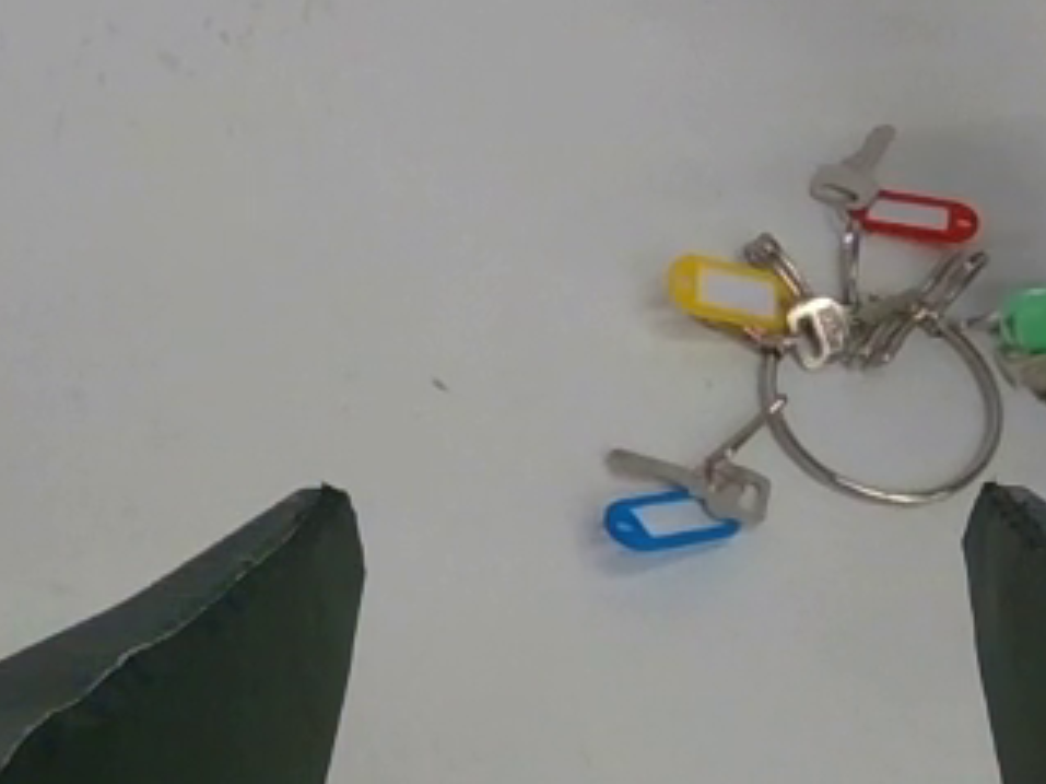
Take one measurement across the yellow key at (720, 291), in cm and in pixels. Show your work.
Real span ~ 4.3 cm
Edge pixels: (671, 279), (786, 308)
Apparent span = sqrt((786 - 671)**2 + (308 - 279)**2) = 119 px
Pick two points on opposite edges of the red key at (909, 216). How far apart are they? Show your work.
Real span ~ 4.2 cm
Edge pixels: (868, 209), (978, 229)
Apparent span = sqrt((978 - 868)**2 + (229 - 209)**2) = 112 px
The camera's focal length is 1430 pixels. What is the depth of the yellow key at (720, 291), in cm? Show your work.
Depth = focal length * real span / apparent span = 1430 * 4.3 / 119 = 51.7 cm
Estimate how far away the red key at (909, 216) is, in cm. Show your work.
Depth = focal length * real span / apparent span = 1430 * 4.2 / 112 = 53.6 cm
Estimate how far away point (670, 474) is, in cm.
46.3
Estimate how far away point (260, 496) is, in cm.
44.0
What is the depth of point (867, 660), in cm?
43.4
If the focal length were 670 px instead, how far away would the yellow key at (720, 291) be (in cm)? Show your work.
Depth = focal length * real span / apparent span = 670 * 4.3 / 119 = 24.2 cm
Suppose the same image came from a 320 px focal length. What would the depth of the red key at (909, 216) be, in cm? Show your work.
Depth = focal length * real span / apparent span = 320 * 4.2 / 112 = 12.0 cm
